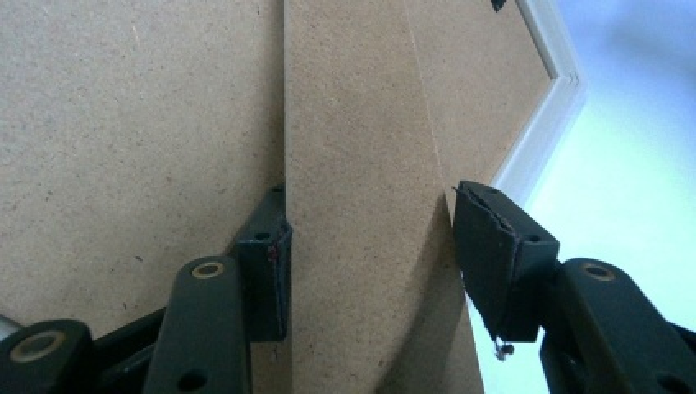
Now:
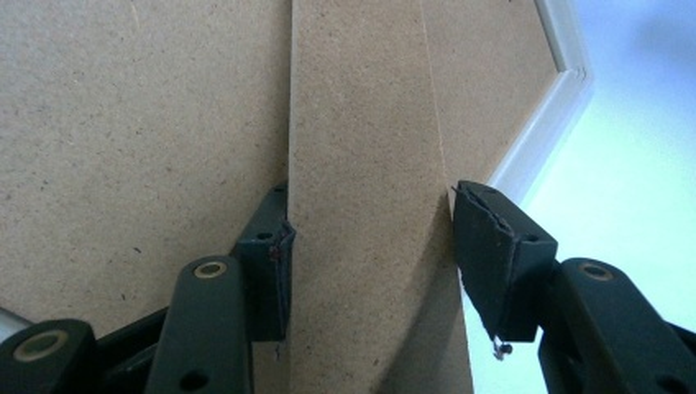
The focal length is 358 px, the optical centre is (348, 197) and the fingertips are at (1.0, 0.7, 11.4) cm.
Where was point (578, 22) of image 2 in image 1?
[566, 29]
